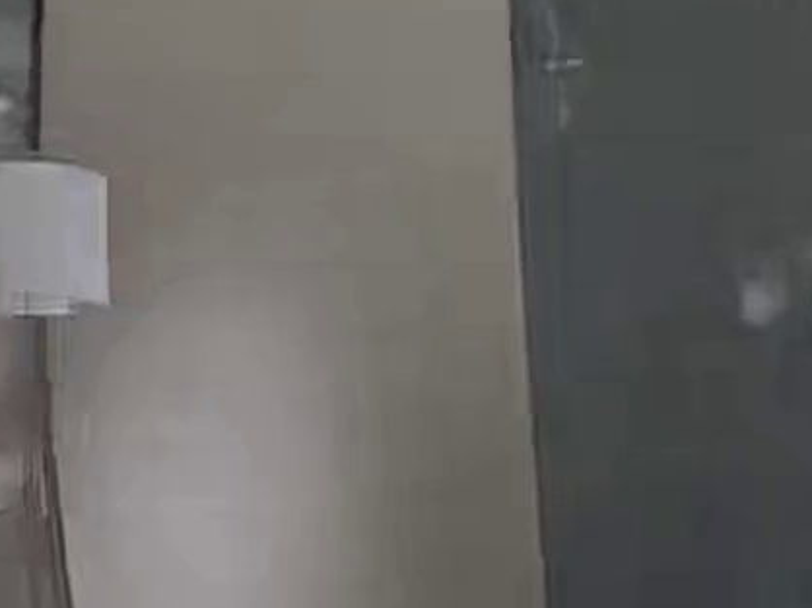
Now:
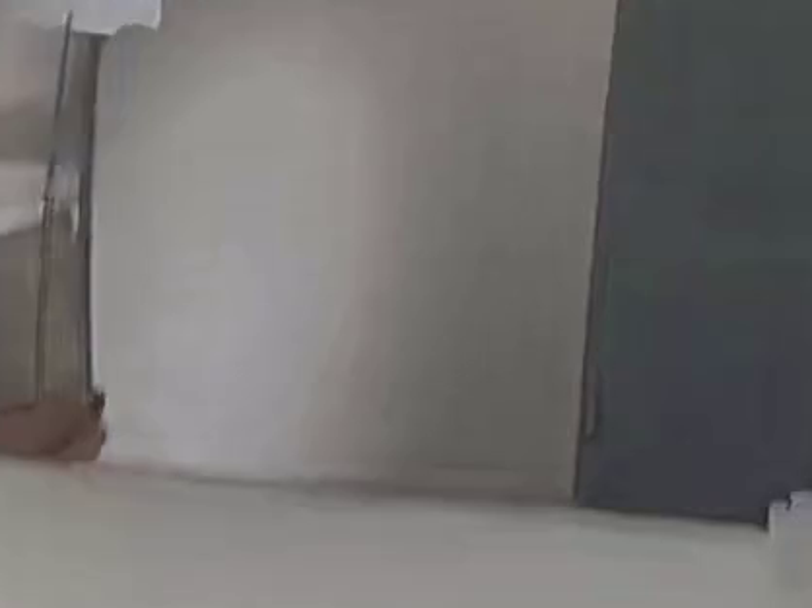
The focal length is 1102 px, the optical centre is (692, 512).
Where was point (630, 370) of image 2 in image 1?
[586, 569]
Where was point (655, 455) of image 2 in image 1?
out of view
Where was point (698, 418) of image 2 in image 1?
[657, 603]
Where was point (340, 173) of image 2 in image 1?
[288, 426]
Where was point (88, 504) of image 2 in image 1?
out of view
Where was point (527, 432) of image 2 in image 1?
out of view
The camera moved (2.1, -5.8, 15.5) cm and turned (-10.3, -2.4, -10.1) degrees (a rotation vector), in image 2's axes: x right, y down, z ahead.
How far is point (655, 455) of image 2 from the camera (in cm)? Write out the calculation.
Same point in image 1: out of view, so can't triangulate
Depth ~ 282.7 cm
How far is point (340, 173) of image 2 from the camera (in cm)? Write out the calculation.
Same point in image 1: (288, 426)
Lens distortion: too large to triangulate
Depth ~ 259.0 cm
